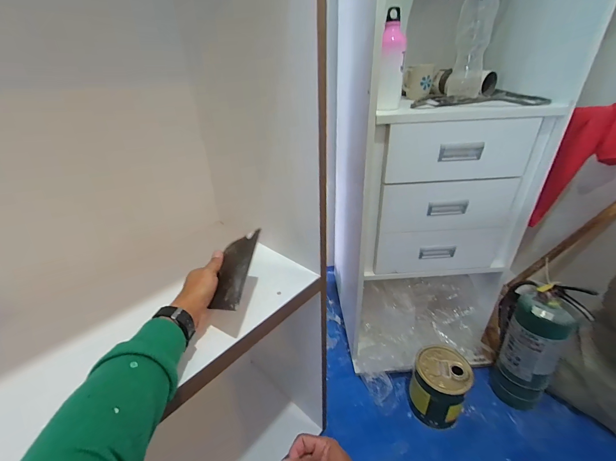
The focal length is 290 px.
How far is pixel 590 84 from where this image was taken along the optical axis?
1014 mm

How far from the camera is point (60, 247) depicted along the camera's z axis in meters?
0.60

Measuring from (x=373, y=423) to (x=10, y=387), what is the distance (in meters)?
0.91

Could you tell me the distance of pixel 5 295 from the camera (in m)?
0.52

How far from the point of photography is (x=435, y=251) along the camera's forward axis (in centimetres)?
85.7

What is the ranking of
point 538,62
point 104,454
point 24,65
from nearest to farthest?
point 104,454
point 24,65
point 538,62

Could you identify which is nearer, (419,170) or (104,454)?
(104,454)

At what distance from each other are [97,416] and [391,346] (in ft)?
3.29

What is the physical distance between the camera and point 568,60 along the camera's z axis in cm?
65.9

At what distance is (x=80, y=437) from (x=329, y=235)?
1259mm

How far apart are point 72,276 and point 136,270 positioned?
11.9 centimetres

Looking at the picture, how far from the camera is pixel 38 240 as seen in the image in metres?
0.57

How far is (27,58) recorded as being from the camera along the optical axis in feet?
1.76

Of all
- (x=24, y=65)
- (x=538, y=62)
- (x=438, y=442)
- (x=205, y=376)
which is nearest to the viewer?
(x=205, y=376)

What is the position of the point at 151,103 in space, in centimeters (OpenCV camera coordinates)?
(-36.0, -29.2, 65.9)

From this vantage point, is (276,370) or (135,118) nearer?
(135,118)

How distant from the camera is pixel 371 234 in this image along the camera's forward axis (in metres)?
0.84

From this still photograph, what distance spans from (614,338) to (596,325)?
0.05m

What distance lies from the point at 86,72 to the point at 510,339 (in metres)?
1.32

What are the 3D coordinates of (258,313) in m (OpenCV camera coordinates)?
(-0.086, 0.147, 0.501)

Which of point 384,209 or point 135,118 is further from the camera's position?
point 384,209

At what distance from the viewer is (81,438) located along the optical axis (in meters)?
0.24

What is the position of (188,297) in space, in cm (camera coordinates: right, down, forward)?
(-17.6, 9.9, 42.1)
